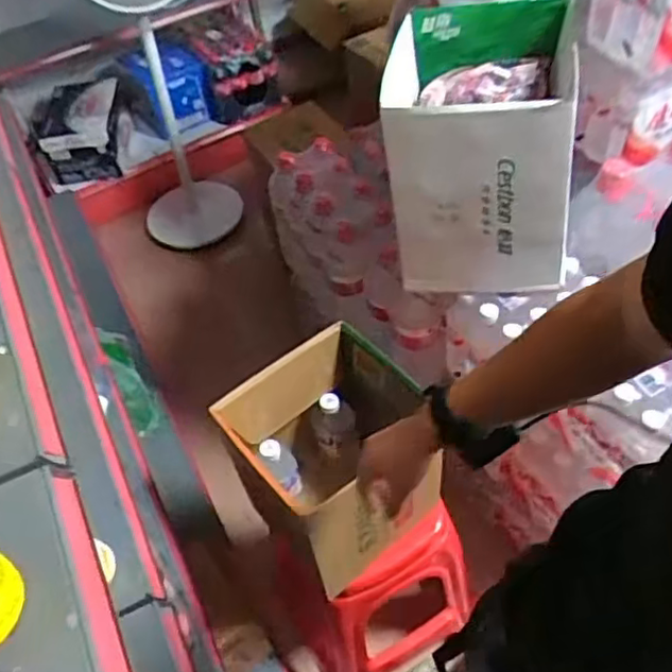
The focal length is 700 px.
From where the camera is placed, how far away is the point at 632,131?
4.226 ft

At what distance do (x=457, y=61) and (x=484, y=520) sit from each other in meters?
1.02

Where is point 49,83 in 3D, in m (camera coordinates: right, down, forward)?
(-0.915, -0.807, 2.280)

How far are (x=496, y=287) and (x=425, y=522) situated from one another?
417 mm

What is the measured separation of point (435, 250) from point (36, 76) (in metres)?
1.67

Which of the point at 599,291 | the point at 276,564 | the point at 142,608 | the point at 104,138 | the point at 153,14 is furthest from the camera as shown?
the point at 104,138

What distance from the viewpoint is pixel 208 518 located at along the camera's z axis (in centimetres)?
155.4

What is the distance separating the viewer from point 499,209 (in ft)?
3.51

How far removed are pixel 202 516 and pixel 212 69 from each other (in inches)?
56.20

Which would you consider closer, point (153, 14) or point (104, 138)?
point (153, 14)

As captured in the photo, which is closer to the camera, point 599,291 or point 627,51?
point 599,291

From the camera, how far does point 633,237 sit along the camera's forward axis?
1215mm

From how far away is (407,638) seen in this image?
4.480 ft

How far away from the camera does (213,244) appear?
2.40 meters

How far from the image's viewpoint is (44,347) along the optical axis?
0.92 metres

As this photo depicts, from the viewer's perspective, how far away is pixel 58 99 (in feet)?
7.85

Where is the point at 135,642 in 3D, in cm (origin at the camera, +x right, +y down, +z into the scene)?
(-20.0, 30.5, 69.3)

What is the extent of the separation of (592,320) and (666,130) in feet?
3.16

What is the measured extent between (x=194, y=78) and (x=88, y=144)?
0.43 meters

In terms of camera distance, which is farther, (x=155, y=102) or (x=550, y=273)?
(x=155, y=102)

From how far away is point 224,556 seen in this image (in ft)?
4.46

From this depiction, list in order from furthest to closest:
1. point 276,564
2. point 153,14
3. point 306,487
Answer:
point 153,14 → point 276,564 → point 306,487

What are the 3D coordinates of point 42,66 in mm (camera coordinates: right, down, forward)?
(-891, -820, 2174)
